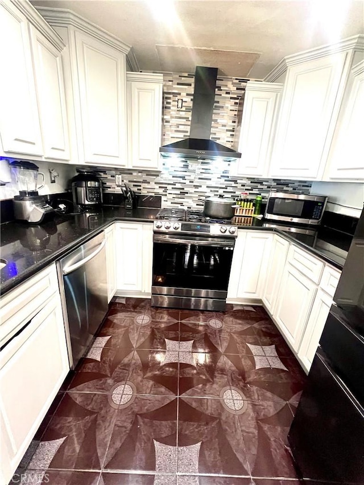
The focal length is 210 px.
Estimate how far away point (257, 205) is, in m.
2.467
